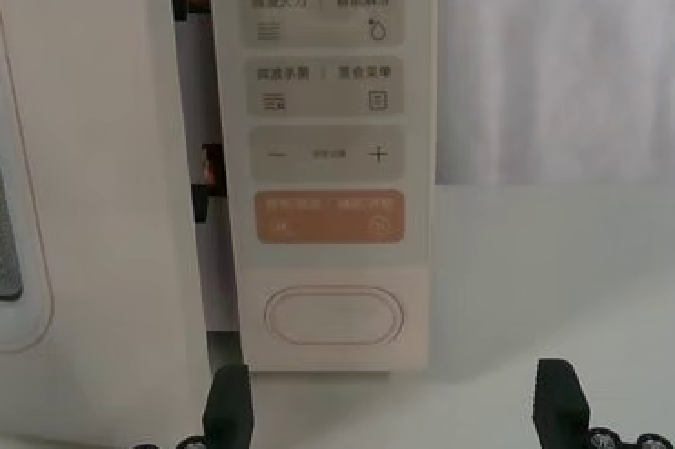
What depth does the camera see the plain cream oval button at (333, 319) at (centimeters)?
The depth is 29.7 cm.

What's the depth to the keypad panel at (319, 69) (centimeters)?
Close to 26.0 cm.

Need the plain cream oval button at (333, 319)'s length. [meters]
I'd put the plain cream oval button at (333, 319) at 0.057 m.

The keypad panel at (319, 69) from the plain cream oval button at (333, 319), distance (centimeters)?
Roughly 10.6 cm.

